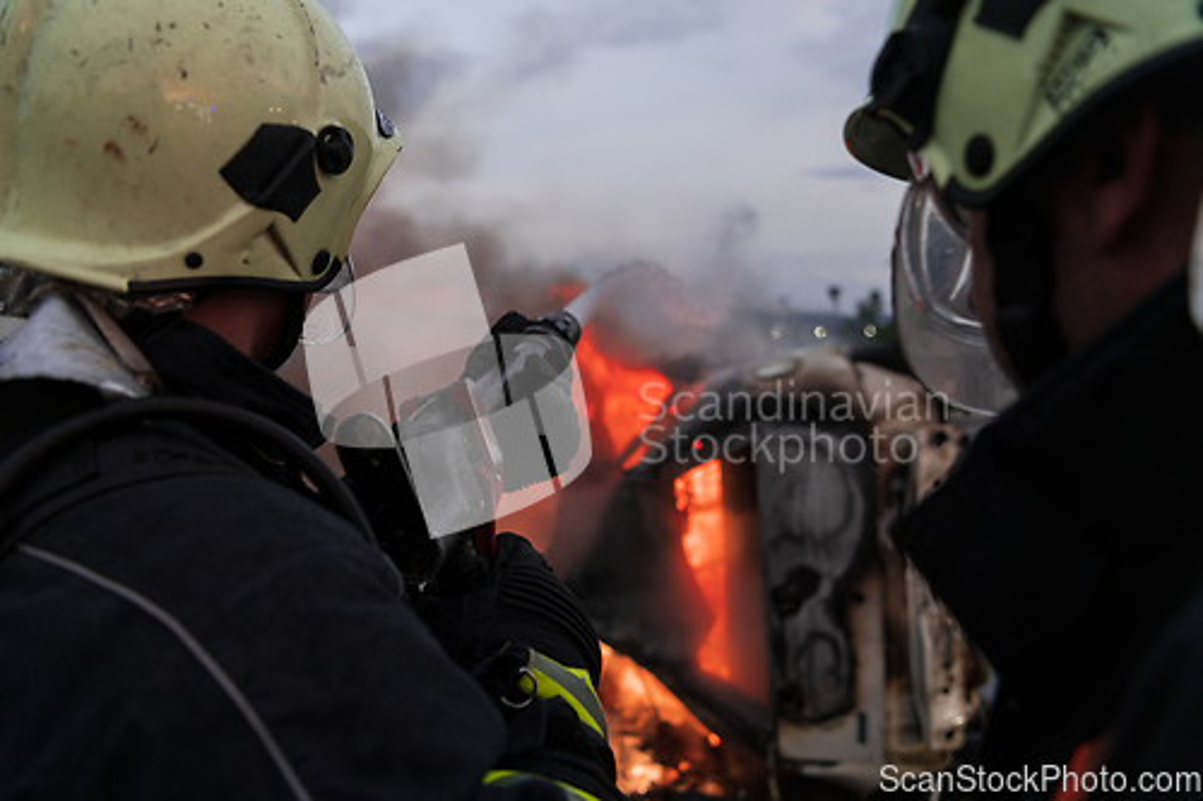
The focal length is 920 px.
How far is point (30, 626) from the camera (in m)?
0.375
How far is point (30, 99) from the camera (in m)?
0.484
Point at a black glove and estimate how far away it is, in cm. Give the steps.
Location: (513, 614)
Edge pixels: (417, 600), (593, 629)
Span in pixels = √((593 − 417)² + (629 − 600)²) = 178 px
Real span ≈ 12.2 cm
Depth = focal length × real span ÷ span in pixels = 920 × 12.2 ÷ 178 = 63.1 cm
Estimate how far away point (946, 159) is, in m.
0.443
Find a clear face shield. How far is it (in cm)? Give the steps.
Location: (941, 304)
Edge pixels: (915, 159), (970, 412)
Span in pixels = √((970 − 915)² + (412 − 159)²) = 259 px
Real span ≈ 21.3 cm
Depth = focal length × real span ÷ span in pixels = 920 × 21.3 ÷ 259 = 75.7 cm
